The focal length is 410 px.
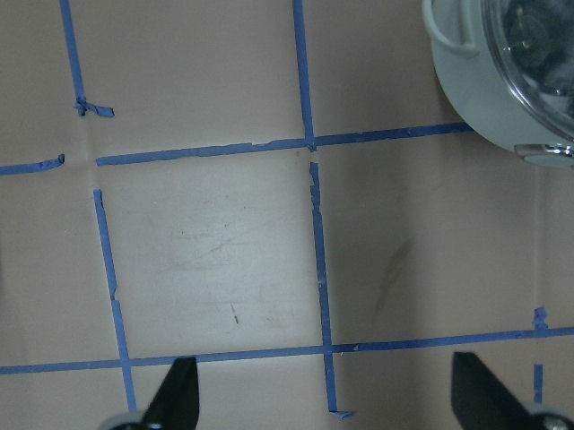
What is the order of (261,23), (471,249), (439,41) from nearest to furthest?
(439,41), (261,23), (471,249)

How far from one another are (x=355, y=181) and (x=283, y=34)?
17.0 centimetres

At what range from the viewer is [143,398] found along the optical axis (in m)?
0.504

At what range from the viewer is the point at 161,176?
456 mm

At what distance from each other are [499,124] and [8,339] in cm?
58.3

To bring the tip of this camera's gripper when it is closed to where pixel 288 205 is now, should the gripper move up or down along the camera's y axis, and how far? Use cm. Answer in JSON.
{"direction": "up", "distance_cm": 6.8}

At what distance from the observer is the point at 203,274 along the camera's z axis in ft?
1.555

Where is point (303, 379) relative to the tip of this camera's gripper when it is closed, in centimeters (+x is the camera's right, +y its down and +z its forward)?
(0.3, 13.8, 33.2)

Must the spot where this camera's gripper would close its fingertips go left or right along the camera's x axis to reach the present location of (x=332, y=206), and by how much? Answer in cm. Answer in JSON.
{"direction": "right", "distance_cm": 3.4}

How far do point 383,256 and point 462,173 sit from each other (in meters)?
0.123

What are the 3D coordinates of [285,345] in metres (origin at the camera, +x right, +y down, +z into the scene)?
(-0.006, 0.154, 0.485)

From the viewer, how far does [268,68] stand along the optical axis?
1.422ft

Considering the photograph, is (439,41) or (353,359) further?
(353,359)

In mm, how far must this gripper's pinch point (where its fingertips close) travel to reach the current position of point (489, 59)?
260

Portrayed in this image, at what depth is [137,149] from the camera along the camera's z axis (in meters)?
0.452

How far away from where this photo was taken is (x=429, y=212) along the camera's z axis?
1.489ft

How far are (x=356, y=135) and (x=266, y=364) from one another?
28.4 centimetres

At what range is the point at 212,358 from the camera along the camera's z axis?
1.614ft

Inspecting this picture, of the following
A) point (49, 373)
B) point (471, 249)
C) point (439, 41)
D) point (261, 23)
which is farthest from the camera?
point (49, 373)

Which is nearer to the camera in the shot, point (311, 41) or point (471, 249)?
point (311, 41)

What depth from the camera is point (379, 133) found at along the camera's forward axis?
0.441 meters

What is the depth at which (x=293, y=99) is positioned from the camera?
43.8cm

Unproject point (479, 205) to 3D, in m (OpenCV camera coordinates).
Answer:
(0.205, -0.009, 0.451)

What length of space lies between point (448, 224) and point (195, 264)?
28.7 cm

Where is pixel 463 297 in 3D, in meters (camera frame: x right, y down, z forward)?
(0.195, 0.095, 0.469)

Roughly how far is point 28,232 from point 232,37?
317 millimetres
